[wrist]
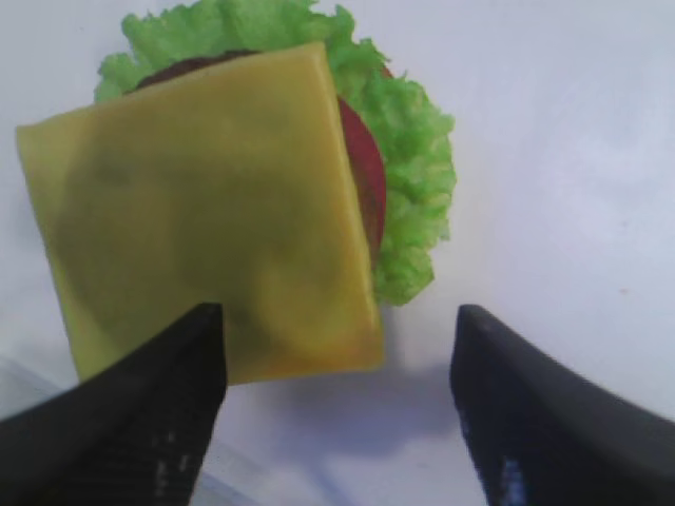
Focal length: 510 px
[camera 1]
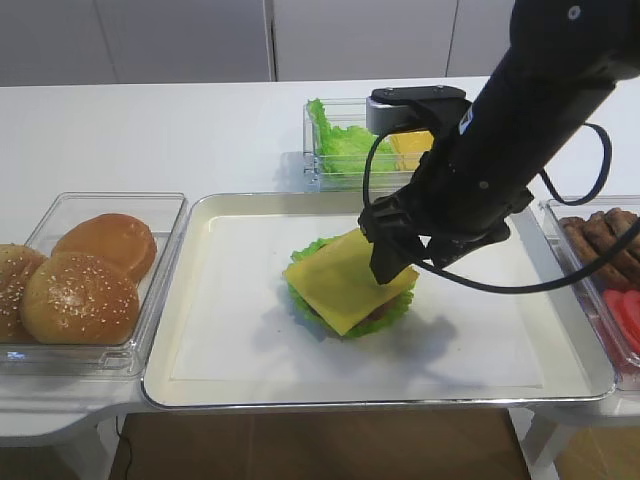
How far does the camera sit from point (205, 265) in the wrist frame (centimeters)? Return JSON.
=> {"value_cm": 13.8}
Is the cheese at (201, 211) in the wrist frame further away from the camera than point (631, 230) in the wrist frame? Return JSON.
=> {"value": false}
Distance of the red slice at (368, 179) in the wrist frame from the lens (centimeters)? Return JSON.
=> {"value_cm": 13.6}
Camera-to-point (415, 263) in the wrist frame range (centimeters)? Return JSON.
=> {"value_cm": 15.3}
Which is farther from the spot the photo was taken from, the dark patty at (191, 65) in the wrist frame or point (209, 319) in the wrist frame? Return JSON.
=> {"value": "dark patty at (191, 65) in the wrist frame"}
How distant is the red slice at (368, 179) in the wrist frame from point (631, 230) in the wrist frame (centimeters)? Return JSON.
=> {"value_cm": 8.7}
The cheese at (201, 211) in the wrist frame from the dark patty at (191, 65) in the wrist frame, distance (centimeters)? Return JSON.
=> {"value_cm": 3.9}
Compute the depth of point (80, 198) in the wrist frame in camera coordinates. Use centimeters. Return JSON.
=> {"value_cm": 14.2}
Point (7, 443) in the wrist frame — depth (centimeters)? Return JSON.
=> {"value_cm": 6.2}
